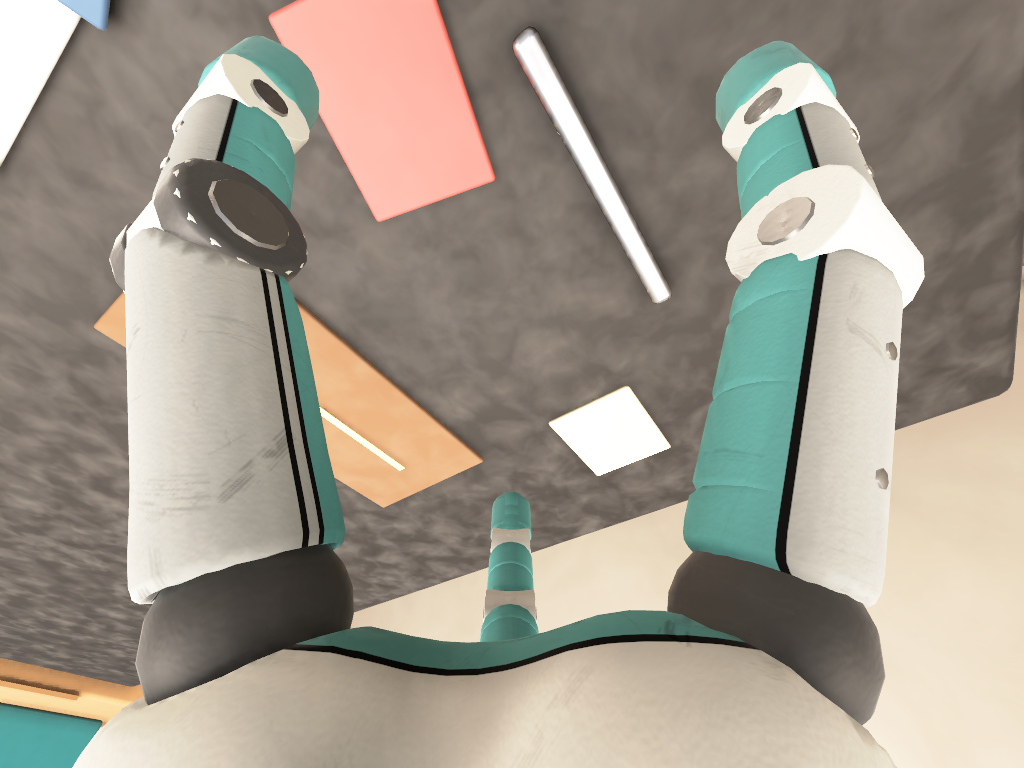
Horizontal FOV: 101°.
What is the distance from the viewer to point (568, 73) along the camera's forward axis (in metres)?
0.27

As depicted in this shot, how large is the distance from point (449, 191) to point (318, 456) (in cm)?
30.6

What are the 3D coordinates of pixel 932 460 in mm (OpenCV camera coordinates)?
(955, 174, 951)

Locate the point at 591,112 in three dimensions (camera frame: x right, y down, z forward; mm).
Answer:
(54, -185, 285)

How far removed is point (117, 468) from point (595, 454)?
619mm

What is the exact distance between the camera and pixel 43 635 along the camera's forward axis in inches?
37.49

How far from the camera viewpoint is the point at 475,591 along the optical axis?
4.872 feet

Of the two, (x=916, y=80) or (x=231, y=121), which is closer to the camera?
(x=231, y=121)

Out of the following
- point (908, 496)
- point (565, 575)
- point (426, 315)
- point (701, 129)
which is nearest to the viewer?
point (701, 129)

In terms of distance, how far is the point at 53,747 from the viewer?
122.8 centimetres

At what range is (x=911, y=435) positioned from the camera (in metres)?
1.00

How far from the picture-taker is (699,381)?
1.449 ft

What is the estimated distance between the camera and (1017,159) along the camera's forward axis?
30.2 centimetres

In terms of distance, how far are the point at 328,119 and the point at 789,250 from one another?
0.32 meters

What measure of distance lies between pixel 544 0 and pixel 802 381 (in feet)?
1.00

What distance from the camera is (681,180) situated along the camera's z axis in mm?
313

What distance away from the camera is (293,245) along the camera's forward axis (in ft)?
0.20

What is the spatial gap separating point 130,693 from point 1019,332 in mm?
2569

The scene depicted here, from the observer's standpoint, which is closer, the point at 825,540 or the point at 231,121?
the point at 825,540

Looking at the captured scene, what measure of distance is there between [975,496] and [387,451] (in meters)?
1.18

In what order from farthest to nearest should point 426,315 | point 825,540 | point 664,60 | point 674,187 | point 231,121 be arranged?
point 426,315, point 674,187, point 664,60, point 231,121, point 825,540

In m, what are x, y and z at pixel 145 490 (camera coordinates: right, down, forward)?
(-0.036, 0.010, 0.041)

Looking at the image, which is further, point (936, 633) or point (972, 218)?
point (936, 633)
